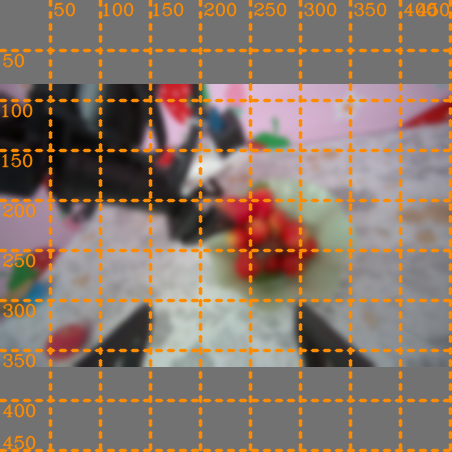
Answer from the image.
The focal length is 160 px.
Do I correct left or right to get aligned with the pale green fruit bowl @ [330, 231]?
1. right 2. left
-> 1. right
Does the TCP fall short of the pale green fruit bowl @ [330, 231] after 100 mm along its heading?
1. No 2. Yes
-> 2. Yes
